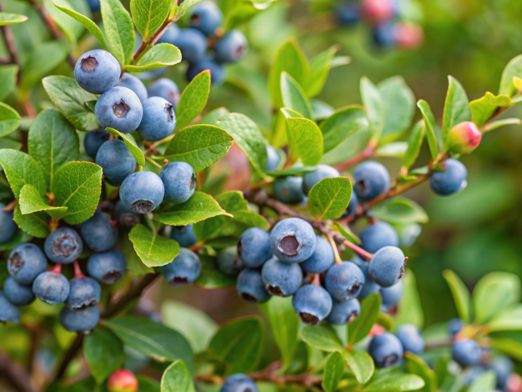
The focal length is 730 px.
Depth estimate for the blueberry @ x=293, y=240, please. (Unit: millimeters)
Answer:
Maybe 200 mm.
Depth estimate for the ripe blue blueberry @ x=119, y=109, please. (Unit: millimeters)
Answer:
Maybe 187 mm.
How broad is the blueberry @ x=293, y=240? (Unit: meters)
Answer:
0.013 m wide.
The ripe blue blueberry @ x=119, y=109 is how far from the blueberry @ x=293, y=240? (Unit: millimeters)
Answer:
Roughly 59 mm in a straight line.
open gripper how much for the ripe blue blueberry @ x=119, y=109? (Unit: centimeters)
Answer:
It's about 1.2 cm across.
